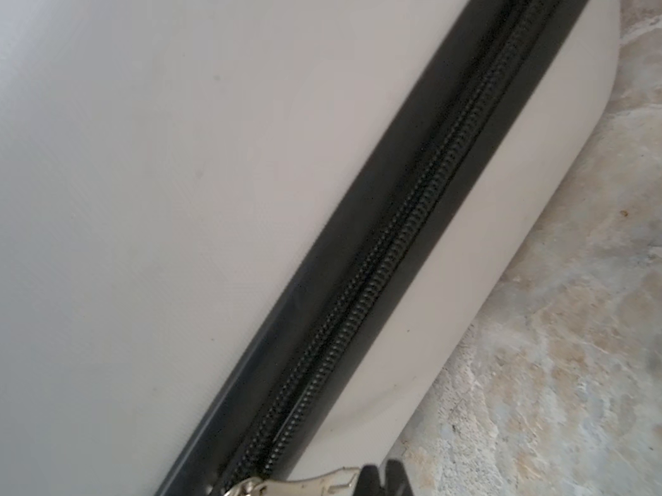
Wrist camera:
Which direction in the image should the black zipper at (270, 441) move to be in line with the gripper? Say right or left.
right

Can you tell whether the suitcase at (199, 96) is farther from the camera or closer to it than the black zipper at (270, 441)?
closer

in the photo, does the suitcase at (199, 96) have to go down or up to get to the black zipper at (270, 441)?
down

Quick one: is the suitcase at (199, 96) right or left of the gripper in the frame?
left

